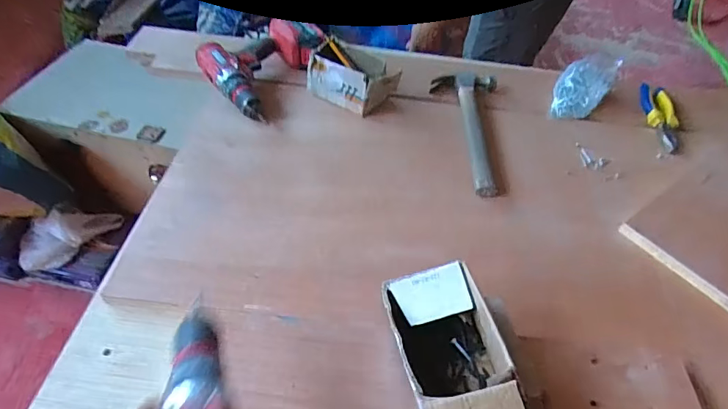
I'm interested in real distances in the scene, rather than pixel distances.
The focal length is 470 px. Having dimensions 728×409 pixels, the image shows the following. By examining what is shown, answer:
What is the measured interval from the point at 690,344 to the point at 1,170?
1450 millimetres

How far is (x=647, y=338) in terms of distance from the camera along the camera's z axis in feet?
1.81

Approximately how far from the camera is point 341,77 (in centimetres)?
77.7

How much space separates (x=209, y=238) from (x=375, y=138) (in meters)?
0.31

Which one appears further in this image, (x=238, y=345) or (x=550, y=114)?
(x=550, y=114)

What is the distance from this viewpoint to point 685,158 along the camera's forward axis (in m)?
0.80

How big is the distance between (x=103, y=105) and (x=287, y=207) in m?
0.98

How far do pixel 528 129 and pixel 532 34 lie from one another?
0.62 meters

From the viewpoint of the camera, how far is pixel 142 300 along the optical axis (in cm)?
55.1

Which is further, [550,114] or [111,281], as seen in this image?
[550,114]

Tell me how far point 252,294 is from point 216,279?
0.160ft

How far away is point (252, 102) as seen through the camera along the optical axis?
75.8 cm

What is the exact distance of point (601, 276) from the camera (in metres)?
0.61

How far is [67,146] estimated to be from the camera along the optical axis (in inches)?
53.00

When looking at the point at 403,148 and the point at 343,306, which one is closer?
the point at 343,306

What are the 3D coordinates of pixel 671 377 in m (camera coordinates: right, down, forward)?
(0.340, 0.192, 0.516)

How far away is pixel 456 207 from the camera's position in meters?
0.67

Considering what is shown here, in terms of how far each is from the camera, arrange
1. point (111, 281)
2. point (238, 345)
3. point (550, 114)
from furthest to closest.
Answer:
1. point (550, 114)
2. point (111, 281)
3. point (238, 345)

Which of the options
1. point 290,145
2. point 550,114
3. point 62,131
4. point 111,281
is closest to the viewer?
point 111,281

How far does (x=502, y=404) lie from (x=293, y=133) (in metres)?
0.52

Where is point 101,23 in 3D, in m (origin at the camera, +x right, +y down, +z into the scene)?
(-1.017, -0.701, 1.805)

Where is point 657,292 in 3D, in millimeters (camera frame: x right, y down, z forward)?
(377, 113, 599)

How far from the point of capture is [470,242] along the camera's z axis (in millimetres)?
625
